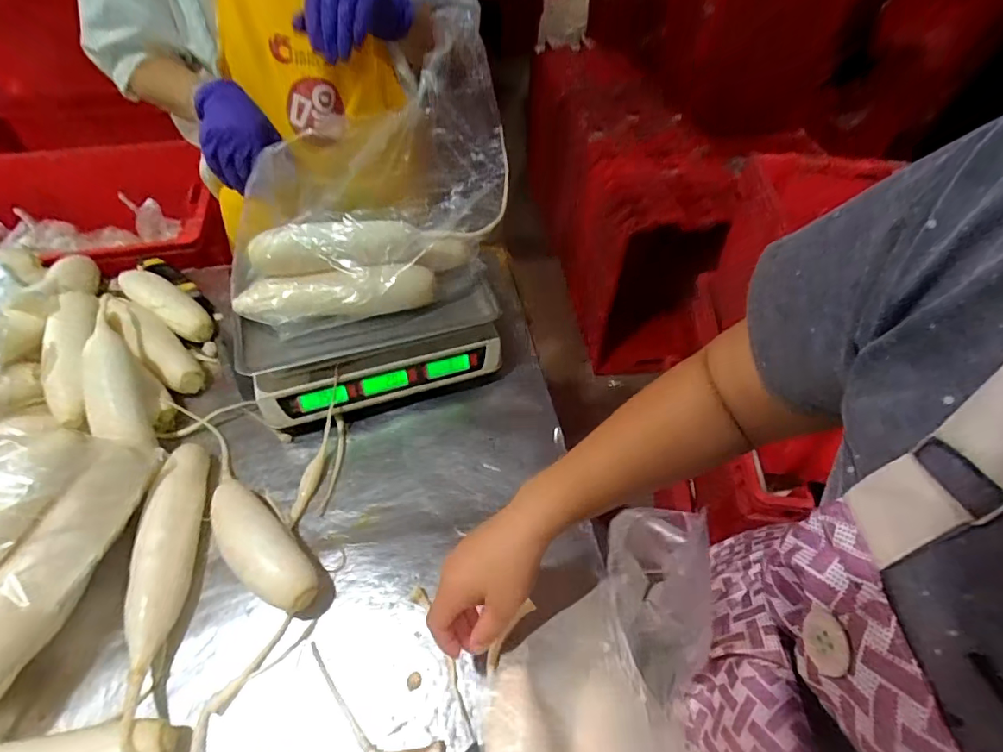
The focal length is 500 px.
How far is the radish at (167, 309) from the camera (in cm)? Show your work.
Endpoints: (121, 272), (211, 339)
Actual size: about 17.4 cm
Size in pixels = sqrt((211 - 121)^2 + (339 - 272)^2) = 112 px
Distance = focal length * actual size / size in pixels = 500 * 17.4 / 112 = 77.7 cm
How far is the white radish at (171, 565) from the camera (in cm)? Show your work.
Endpoints: (182, 444), (133, 717)
Actual size: about 29.1 cm
Size in pixels = sqrt((182 - 133)^2 + (717 - 444)^2) = 277 px
Distance = focal length * actual size / size in pixels = 500 * 29.1 / 277 = 52.5 cm
